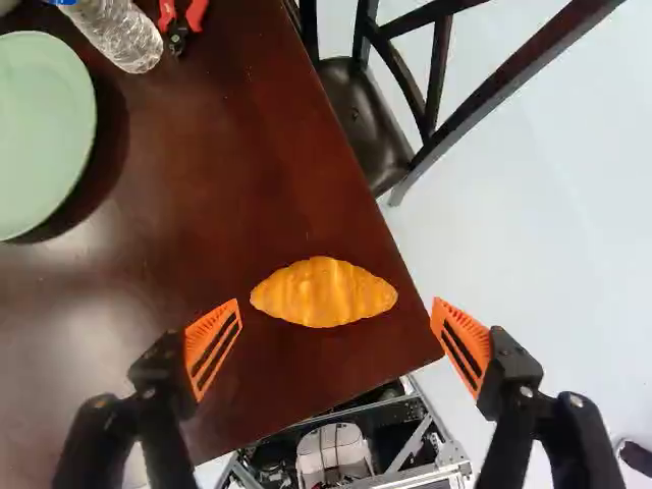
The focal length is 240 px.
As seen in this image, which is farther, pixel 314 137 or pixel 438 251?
pixel 438 251

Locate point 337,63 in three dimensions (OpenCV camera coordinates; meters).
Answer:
(0.004, -0.474, 0.603)

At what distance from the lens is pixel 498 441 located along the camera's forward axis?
0.087 m

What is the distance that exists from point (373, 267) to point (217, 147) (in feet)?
0.716

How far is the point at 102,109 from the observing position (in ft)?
0.901

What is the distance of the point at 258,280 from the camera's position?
0.865 ft

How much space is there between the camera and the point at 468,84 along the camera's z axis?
95.8cm

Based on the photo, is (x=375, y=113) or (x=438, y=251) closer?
(x=375, y=113)

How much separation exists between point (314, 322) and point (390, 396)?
760mm

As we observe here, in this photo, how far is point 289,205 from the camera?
26.7 centimetres

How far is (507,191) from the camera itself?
945 mm

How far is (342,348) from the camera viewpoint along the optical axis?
25.8 centimetres

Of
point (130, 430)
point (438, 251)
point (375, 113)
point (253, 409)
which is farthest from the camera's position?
point (438, 251)

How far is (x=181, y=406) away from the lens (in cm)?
11.4

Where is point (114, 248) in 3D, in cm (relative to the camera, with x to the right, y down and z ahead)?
(-24.7, -0.6, 26.8)

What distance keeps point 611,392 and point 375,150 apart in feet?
4.306

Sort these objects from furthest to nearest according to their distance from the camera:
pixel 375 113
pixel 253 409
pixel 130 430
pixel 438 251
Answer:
pixel 438 251 > pixel 375 113 > pixel 253 409 > pixel 130 430

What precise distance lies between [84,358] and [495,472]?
38.5cm

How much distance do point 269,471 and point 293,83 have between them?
0.829m

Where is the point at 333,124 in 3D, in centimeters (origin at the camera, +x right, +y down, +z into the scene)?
(-0.3, -14.4, 27.1)

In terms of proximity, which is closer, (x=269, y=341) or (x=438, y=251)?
(x=269, y=341)

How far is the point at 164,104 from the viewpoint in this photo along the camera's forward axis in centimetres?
27.4

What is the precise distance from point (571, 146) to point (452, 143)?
0.888 metres
